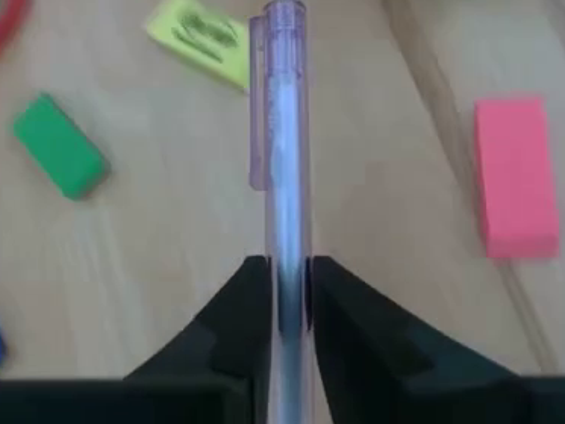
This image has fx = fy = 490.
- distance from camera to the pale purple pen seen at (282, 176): 0.108 meters.
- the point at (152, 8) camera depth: 0.191 meters.
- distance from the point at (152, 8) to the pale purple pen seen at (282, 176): 0.123 meters.
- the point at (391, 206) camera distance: 0.160 meters.
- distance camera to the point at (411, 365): 0.063 meters.
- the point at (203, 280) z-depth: 0.164 meters.
